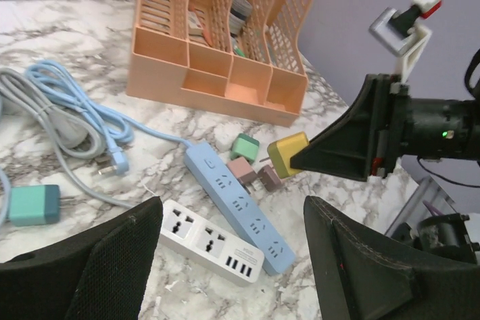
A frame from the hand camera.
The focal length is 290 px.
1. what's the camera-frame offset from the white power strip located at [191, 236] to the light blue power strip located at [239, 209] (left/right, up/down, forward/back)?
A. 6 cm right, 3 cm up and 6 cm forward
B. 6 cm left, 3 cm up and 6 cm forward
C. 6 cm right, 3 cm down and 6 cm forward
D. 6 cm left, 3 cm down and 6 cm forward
A
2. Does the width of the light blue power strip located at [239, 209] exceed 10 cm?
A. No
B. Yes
A
